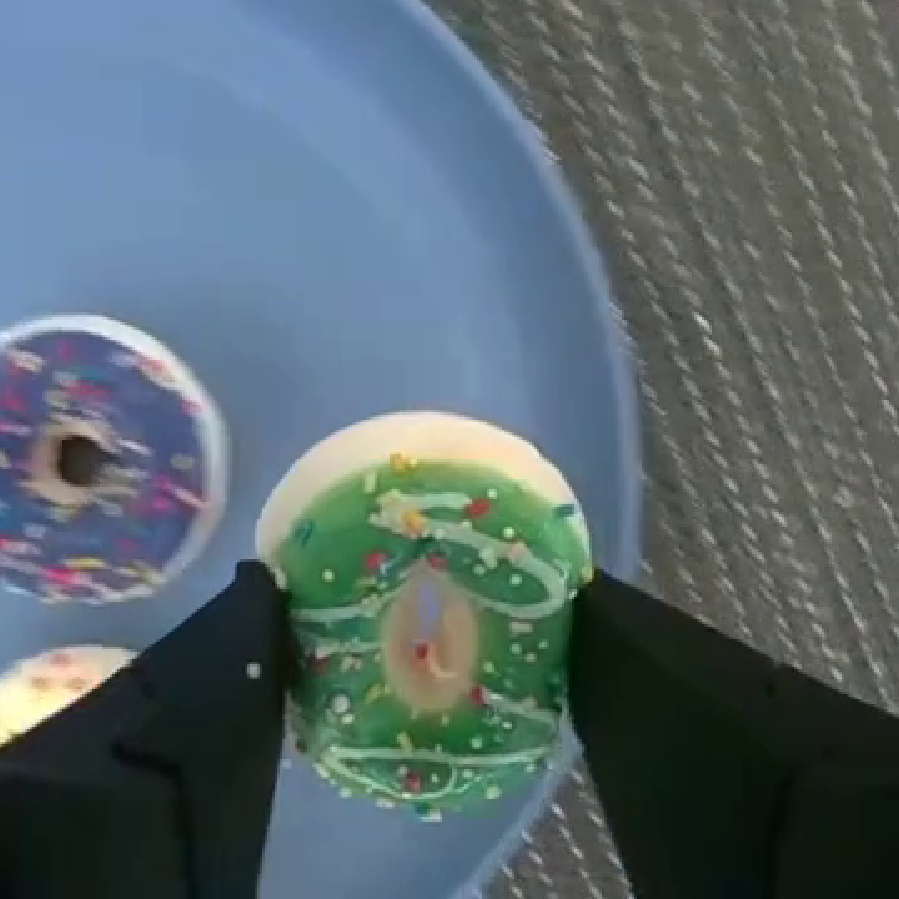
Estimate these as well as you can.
Question: Would a coin placed midway between the green mini donut at (428, 613) and the purple mini at (76, 463) be on the right of the purple mini at (76, 463) in the photo?
A: yes
B: no
Answer: A

Question: If you numbered the purple mini at (76, 463) and the green mini donut at (428, 613) from left to right, which would get number 1: the purple mini at (76, 463) or the green mini donut at (428, 613)?
A: the purple mini
B: the green mini donut
Answer: A

